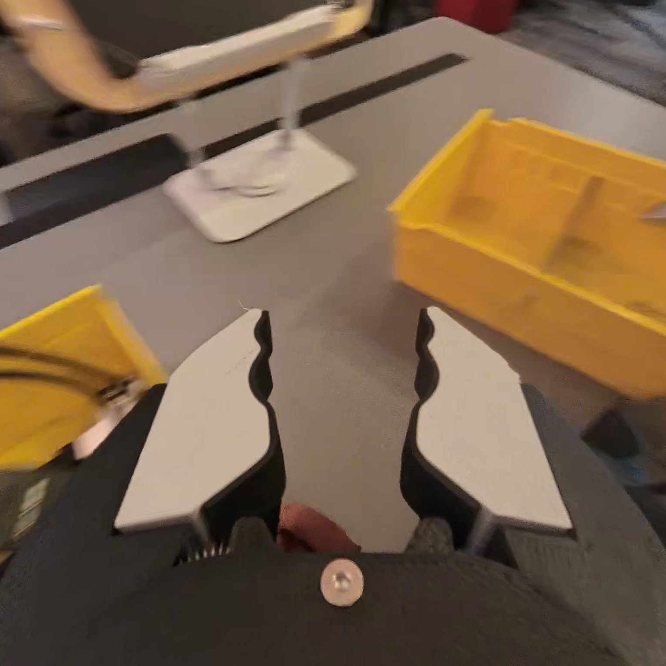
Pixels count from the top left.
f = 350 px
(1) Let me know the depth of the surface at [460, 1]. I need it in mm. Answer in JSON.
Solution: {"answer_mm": 2195}
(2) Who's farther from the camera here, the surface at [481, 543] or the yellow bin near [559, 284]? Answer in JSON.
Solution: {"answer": "yellow bin near [559, 284]"}
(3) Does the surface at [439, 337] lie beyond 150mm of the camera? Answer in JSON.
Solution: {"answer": false}
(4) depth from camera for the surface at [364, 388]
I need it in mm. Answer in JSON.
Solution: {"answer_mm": 338}
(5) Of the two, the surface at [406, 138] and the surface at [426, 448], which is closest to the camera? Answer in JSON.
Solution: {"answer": "surface at [426, 448]"}
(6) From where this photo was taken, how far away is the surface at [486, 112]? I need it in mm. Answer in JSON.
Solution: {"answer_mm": 405}
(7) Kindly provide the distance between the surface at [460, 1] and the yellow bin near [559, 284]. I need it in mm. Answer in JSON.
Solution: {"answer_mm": 2855}
